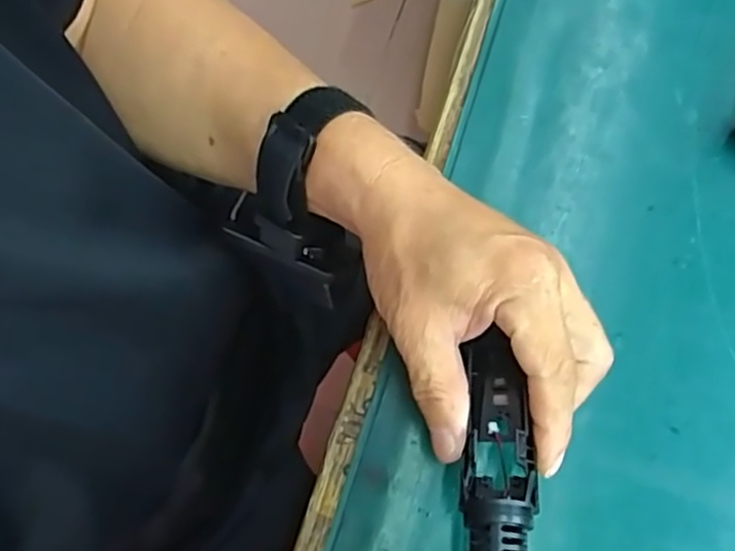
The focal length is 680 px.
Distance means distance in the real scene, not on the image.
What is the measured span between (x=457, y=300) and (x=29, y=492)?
8.09 inches

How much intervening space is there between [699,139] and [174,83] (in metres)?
0.270

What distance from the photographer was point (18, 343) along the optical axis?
257 millimetres

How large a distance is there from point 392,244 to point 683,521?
0.189m

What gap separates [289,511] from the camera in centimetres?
54.8

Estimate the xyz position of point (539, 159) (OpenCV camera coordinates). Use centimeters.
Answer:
(9.3, -6.1, 36.4)

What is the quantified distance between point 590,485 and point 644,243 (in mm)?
127

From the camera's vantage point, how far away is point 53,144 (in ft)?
0.880

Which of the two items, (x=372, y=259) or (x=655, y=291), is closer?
(x=372, y=259)

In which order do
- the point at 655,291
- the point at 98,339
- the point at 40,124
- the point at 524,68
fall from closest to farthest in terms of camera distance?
the point at 40,124 → the point at 98,339 → the point at 655,291 → the point at 524,68

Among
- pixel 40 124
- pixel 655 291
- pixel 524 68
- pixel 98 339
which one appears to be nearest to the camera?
pixel 40 124

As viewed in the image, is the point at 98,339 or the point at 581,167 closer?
the point at 98,339

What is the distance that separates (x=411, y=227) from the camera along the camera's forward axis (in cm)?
28.4

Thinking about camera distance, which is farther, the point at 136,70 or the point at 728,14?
the point at 728,14

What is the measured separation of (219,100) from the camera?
33.5 cm

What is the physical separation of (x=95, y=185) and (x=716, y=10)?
0.341 m

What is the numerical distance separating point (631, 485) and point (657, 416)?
3.6 cm

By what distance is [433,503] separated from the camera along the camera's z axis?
31.5 cm

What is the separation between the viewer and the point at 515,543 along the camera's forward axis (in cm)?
25.2

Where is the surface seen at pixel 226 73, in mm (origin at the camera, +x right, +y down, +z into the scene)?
(-65, -93, 331)

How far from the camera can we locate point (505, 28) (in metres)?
0.392

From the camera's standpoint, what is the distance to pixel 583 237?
0.349 meters

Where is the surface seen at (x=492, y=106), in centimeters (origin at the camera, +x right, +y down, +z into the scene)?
(6.9, -9.0, 37.4)
